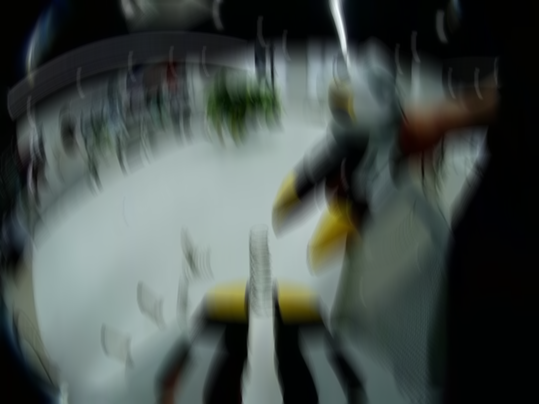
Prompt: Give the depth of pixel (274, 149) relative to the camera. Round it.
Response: It's about 29 inches away.

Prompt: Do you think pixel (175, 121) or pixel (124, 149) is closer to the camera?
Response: pixel (124, 149)

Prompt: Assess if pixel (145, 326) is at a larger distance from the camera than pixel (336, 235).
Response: yes

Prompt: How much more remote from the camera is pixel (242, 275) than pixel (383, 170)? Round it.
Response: Approximately 6 inches.

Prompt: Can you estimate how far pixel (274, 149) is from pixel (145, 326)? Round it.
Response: The distance is about 30 inches.

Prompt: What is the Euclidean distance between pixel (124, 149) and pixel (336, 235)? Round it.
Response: Approximately 125 inches.

